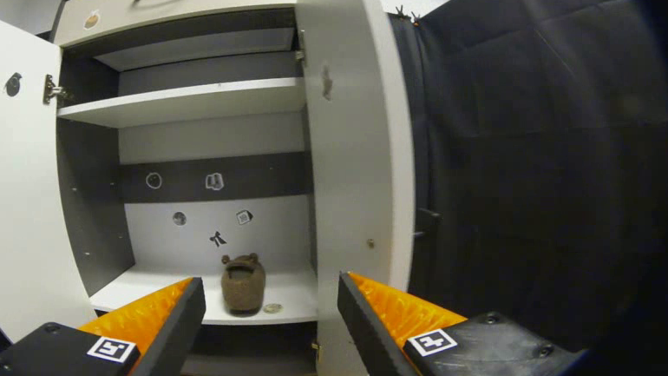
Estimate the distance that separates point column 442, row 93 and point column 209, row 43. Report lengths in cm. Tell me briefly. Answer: About 99.3 cm apart.
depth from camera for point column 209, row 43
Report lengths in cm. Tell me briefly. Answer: Looks like 50.4 cm.
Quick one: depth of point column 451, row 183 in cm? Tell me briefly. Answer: Maybe 113.3 cm.
